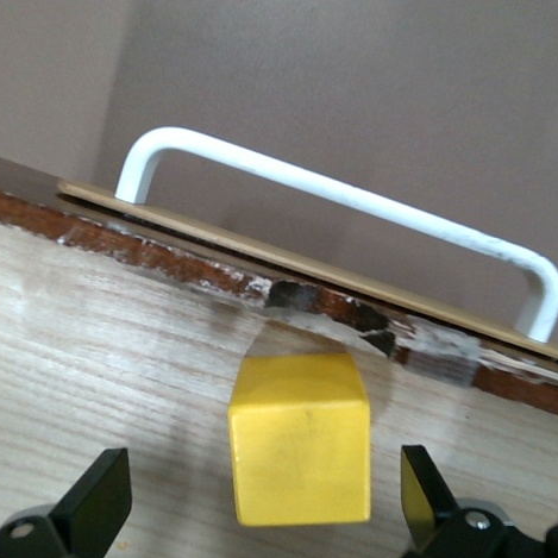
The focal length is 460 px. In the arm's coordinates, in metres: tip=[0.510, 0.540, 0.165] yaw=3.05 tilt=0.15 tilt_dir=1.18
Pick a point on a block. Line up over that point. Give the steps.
Block: at (300, 439)
Where the gripper would land: (266, 454)
Offset right in the picture ≈ 0.012 m
Offset up in the picture ≈ 0.010 m
Picture right, in the arm's axes = (cos(yaw), sin(yaw)) = (cos(3.05), sin(3.05)) = (-0.996, 0.091)
Picture up, in the arm's axes = (-sin(yaw), cos(yaw)) = (-0.091, -0.996)
Move = offset right × picture right + offset up × picture up = 0.012 × (-0.996, 0.091) + 0.010 × (-0.091, -0.996) = (-0.013, -0.009) m
Target = tip + move = (0.510, 0.540) + (-0.013, -0.009) = (0.497, 0.531) m
Distance to move = √((-0.013)² + (-0.009)²) = 0.016 m
Lined up before moving (within 0.02 m)? 0.016 < 0.02, so yes
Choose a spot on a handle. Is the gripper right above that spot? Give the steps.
Handle: at (353, 202)
Where the gripper would land: (266, 454)
Offset right in the picture ≈ 0.031 m
Offset up in the picture ≈ 0.087 m
Picture right, in the arm's axes = (cos(yaw), sin(yaw)) = (cos(3.05), sin(3.05)) = (-0.996, 0.091)
Picture up, in the arm's axes = (-sin(yaw), cos(yaw)) = (-0.091, -0.996)
Move = offset right × picture right + offset up × picture up = 0.031 × (-0.996, 0.091) + 0.087 × (-0.091, -0.996) = (-0.039, -0.084) m
Target = tip + move = (0.510, 0.540) + (-0.039, -0.084) = (0.471, 0.456) m
Distance to move = √((-0.039)² + (-0.084)²) = 0.093 m
Lined up (within 0.02 m)? 0.093 ≥ 0.02, so no
